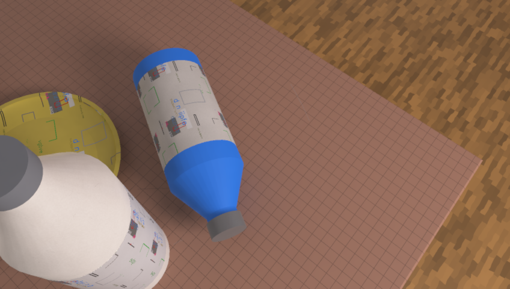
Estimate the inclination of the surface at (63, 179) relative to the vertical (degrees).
29
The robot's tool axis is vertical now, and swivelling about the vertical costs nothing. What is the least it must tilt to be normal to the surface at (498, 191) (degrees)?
0
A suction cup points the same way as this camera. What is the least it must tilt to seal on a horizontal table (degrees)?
26
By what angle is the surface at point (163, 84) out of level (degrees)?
13
